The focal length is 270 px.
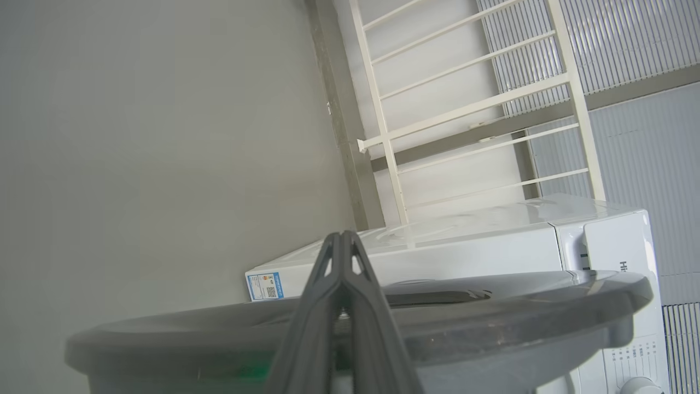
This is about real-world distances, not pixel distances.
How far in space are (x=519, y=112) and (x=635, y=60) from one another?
39.0cm

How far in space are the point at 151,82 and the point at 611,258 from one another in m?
0.852

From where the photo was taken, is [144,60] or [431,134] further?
[431,134]

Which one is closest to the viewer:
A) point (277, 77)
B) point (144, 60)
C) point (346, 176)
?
point (144, 60)

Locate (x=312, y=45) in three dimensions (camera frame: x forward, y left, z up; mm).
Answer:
(1188, 159, 653)

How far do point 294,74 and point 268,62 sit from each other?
0.143 metres

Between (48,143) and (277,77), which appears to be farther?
(277,77)

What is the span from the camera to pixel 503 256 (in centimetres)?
42.1

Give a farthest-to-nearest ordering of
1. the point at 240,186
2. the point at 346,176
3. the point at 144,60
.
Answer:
the point at 346,176, the point at 240,186, the point at 144,60

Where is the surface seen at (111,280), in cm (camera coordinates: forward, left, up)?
(42.4, 38.6, -14.5)

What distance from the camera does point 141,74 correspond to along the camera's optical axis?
0.520 meters

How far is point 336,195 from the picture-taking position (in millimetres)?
1126

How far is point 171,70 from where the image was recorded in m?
0.577

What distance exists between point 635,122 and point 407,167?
2.647 feet

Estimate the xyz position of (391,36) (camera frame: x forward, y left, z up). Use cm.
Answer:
(109.1, -18.0, 63.8)

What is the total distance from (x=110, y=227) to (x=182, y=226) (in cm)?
12.3

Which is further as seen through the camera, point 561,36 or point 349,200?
point 349,200

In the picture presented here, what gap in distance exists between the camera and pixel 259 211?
29.05 inches

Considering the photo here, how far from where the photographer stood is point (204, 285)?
0.565 meters

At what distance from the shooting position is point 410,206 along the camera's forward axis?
118.9 centimetres

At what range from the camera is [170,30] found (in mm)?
588

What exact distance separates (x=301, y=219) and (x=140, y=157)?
0.484 m

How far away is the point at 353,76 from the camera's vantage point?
1231 millimetres
